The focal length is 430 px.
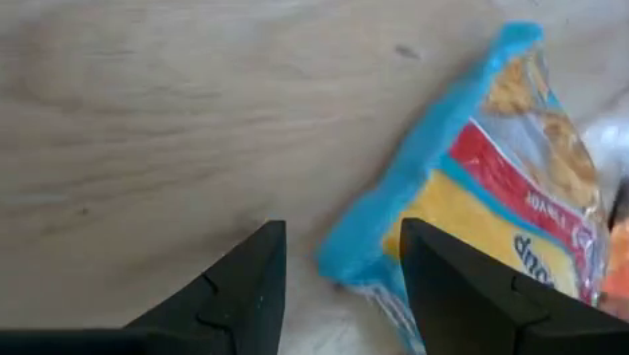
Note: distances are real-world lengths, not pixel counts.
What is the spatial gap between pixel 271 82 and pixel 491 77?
2.82 inches

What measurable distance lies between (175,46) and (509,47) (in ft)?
0.35

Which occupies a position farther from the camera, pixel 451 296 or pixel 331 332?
pixel 331 332

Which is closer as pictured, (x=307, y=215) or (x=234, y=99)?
(x=234, y=99)

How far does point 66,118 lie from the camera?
7.8cm

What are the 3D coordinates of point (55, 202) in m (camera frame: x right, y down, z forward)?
(-0.049, 0.005, 0.080)

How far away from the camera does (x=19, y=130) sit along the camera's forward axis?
0.241 feet

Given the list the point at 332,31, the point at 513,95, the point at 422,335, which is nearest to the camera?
the point at 422,335

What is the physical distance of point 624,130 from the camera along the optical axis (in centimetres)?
31.2

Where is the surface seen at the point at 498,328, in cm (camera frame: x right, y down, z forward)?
(2.7, 2.2, 6.4)

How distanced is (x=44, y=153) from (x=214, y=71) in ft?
0.12

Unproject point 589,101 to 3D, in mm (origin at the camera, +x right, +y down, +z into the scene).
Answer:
(161, -45, 256)

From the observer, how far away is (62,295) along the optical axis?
84 mm

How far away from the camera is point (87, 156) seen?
0.269 ft

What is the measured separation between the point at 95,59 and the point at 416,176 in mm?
82

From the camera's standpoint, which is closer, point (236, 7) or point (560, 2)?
point (236, 7)

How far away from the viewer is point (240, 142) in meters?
0.10

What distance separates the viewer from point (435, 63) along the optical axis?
0.15 metres

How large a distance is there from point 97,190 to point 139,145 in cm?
1.2

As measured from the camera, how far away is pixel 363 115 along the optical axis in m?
0.13

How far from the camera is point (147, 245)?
0.09 m

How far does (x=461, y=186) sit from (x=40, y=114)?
0.10 metres

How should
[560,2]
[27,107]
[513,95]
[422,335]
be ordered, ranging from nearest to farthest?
[27,107] < [422,335] < [513,95] < [560,2]
